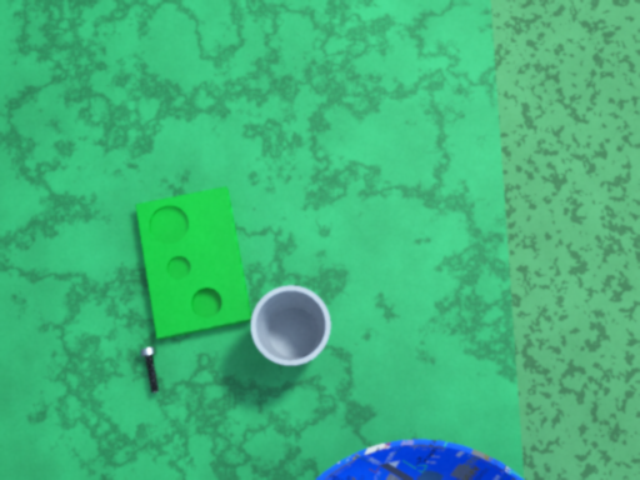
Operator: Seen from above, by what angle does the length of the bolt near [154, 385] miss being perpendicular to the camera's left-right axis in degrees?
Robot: 11 degrees
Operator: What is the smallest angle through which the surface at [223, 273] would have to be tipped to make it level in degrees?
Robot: 0 degrees
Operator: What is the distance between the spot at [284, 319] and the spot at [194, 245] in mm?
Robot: 78 millimetres
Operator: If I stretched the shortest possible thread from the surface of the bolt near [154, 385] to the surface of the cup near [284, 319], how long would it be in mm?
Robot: 70 millimetres
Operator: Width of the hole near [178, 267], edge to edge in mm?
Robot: 16 millimetres
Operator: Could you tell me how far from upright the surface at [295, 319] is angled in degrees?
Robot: 90 degrees
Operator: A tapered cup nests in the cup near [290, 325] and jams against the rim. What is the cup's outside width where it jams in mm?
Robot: 42 millimetres
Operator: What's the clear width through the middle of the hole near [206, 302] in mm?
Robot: 20 millimetres
